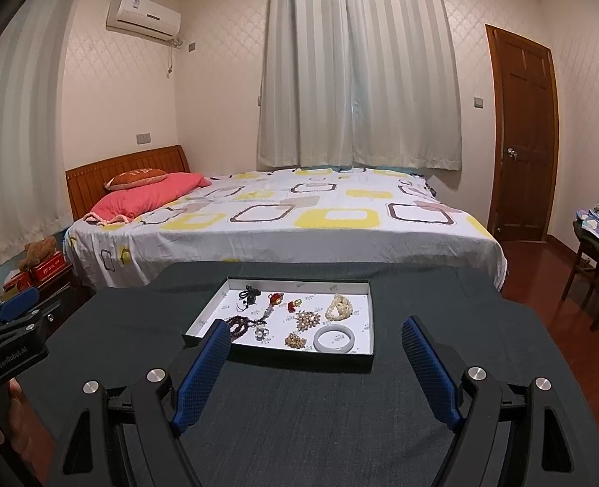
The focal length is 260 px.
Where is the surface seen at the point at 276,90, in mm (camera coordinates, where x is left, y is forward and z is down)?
(203, 1813, -1235)

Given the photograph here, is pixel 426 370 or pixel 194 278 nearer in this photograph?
pixel 426 370

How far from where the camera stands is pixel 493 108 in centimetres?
148.0

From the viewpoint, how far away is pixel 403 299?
50.6 centimetres

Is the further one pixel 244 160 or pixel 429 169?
pixel 244 160

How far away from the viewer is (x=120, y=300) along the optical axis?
1.867ft

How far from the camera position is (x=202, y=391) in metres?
0.080

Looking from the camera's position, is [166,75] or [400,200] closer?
[400,200]

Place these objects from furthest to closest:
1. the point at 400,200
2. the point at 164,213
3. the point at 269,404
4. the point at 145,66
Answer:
the point at 145,66 → the point at 164,213 → the point at 400,200 → the point at 269,404

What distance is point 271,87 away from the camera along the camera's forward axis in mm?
1807

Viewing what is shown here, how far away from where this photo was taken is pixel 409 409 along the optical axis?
0.869 feet

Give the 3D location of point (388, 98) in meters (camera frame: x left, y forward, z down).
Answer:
(-0.645, 1.638, -1.100)

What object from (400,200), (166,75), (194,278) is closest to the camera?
(194,278)

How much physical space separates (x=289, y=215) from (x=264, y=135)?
1393mm

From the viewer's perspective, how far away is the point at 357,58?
156.6 centimetres

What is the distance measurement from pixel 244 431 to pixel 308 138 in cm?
195.4

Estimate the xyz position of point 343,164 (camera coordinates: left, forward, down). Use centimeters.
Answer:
(-33.8, 191.4, -61.6)

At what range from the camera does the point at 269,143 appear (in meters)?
2.008

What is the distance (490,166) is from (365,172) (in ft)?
3.799

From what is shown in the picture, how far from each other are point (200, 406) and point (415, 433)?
29.3 cm

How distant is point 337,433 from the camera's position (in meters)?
0.253

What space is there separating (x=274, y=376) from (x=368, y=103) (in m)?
1.907

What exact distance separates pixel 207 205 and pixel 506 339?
124.8 cm
